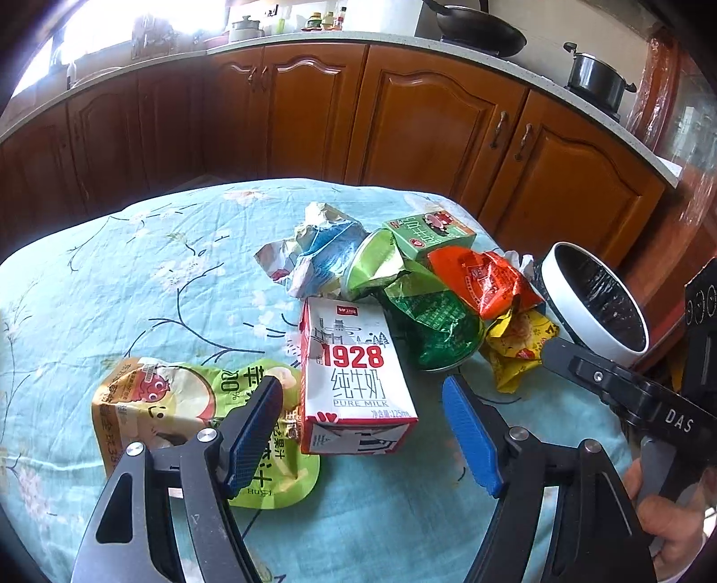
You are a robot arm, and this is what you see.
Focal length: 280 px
### Where in the image do you see a milk carton, and how far from the camera (in centimeters)? It may not be in the frame, in which case answer 'null'.
(358, 381), 10.8 centimeters

